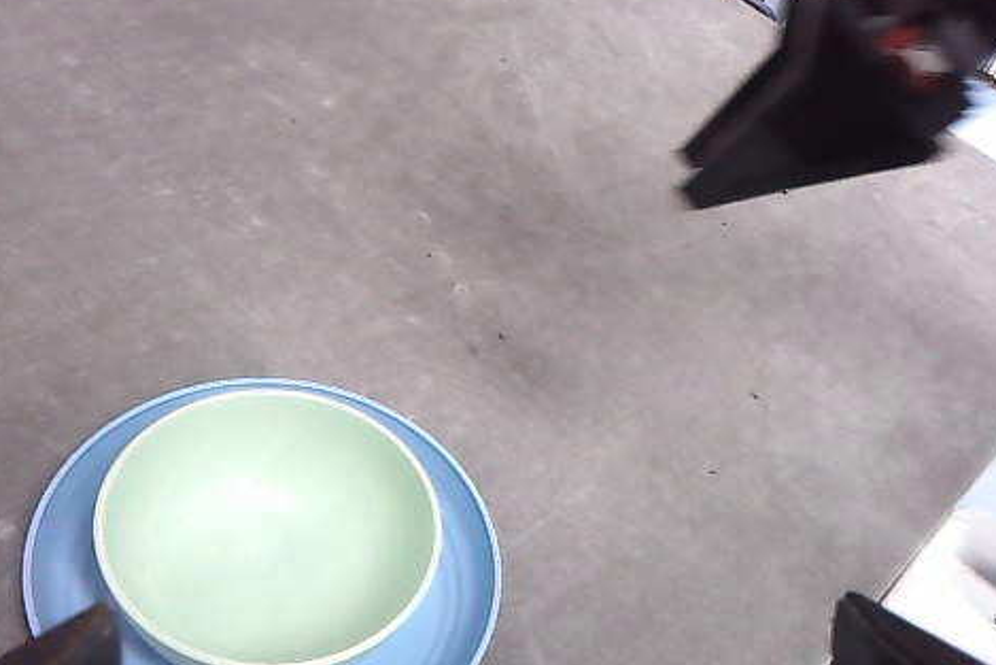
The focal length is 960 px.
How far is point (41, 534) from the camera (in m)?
0.410
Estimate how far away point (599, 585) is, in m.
0.478
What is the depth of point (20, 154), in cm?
59.0
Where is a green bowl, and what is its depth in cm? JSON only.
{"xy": [268, 521], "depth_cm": 45.0}
